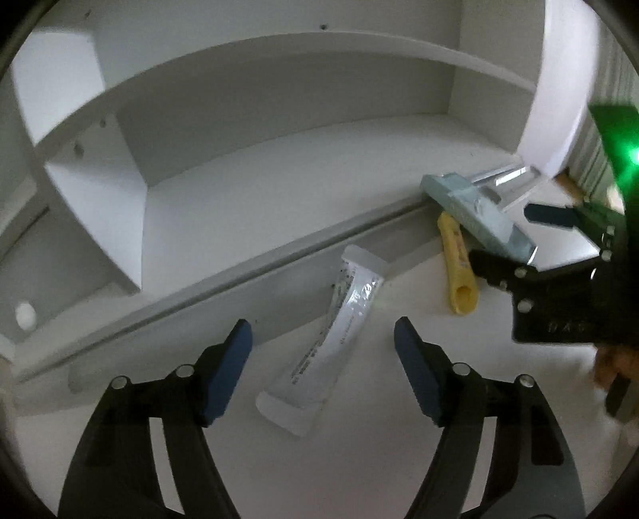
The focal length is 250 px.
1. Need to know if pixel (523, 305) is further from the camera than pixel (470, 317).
No.
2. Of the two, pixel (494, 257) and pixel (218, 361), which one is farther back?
Pixel (494, 257).
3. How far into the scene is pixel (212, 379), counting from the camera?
6.8 cm.
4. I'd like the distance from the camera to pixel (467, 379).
6.0 cm.
